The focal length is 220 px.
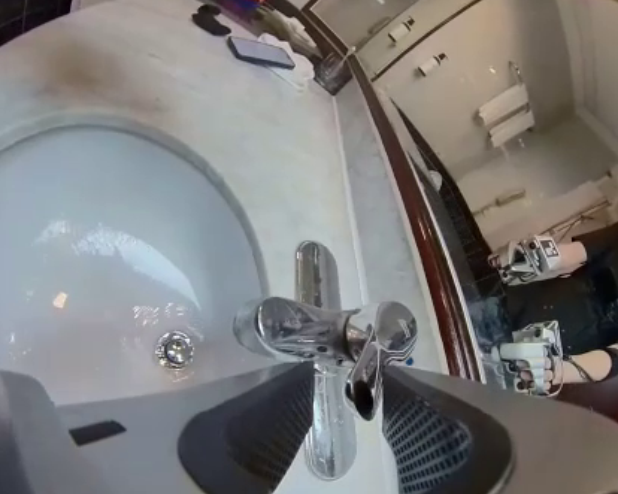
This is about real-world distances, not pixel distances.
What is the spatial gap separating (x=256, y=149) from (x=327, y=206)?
0.14 meters

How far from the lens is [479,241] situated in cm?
139.7

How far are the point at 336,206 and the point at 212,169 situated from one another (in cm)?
20.7

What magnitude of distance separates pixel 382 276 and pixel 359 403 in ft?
0.76

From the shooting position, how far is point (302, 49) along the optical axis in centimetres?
66.4

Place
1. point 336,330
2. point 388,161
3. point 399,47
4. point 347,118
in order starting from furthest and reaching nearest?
point 399,47, point 347,118, point 388,161, point 336,330

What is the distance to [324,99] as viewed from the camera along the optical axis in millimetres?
605

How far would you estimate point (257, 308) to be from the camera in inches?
4.36

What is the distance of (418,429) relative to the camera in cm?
6.3

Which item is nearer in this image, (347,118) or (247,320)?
(247,320)

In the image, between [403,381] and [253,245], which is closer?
[403,381]

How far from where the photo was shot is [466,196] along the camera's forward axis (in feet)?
4.84

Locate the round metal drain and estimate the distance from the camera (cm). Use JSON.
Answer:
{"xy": [175, 346], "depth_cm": 28.9}

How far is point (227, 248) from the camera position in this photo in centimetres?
27.0

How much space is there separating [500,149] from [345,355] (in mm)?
1892

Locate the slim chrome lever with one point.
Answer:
(366, 379)

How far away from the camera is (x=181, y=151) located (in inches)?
9.62

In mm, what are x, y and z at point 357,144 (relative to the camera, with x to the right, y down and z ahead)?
(102, -228, 462)

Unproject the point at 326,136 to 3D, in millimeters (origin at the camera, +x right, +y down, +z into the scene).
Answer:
(34, -253, 487)
